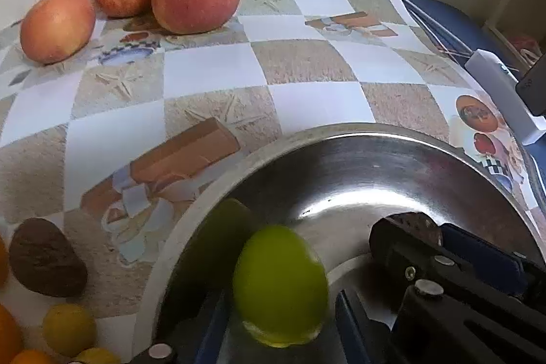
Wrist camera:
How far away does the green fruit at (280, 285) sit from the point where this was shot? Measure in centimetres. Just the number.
10.6
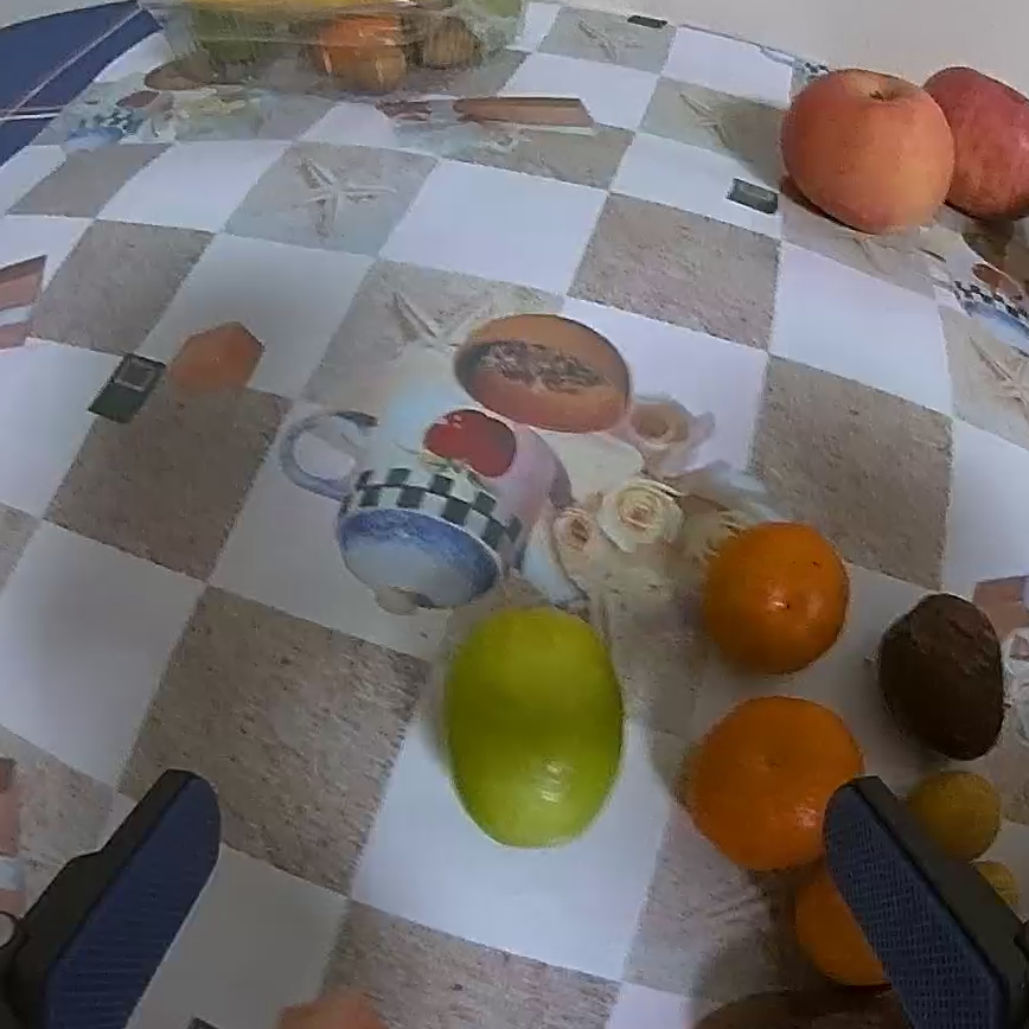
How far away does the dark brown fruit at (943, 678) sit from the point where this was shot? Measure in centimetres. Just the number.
15.3
